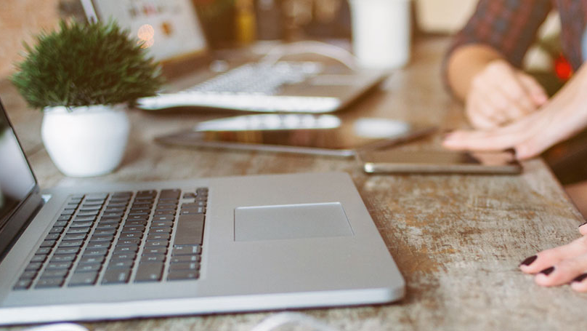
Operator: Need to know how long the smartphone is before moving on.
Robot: Somewhere around 5.6 in.
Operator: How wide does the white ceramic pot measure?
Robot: My estimate is 2.9 in.
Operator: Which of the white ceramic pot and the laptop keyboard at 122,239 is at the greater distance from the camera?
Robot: The white ceramic pot sits farther back.
